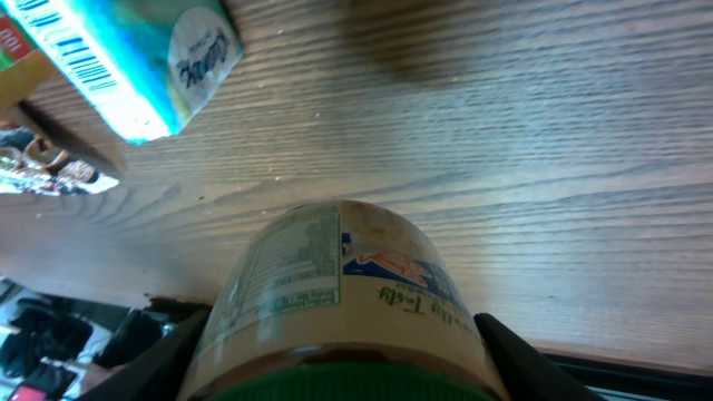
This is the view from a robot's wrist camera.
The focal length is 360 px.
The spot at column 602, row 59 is 0 millimeters above the table.
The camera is 119 millimeters above the table.
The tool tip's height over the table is 88 millimeters.
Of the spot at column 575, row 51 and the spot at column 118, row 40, the spot at column 118, row 40 is higher.
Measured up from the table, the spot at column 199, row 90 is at 36 millimeters.
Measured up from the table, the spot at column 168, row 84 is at 45 millimeters.
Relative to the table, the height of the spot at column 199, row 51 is 28 millimeters.
